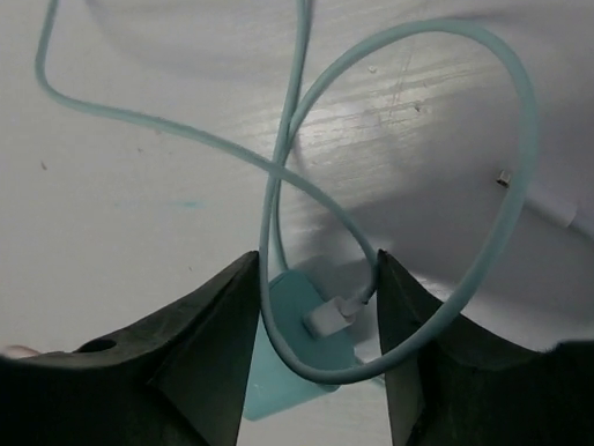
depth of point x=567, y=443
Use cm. It's about 3.0 cm away.
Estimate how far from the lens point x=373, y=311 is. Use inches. Close to 6.3 in.
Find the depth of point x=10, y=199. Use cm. The camera is 24.3 cm from point x=10, y=199.
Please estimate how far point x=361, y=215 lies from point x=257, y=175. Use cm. Looks like 4.1 cm.
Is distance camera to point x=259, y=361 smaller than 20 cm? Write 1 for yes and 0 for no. 1
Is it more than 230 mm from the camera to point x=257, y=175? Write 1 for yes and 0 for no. 0
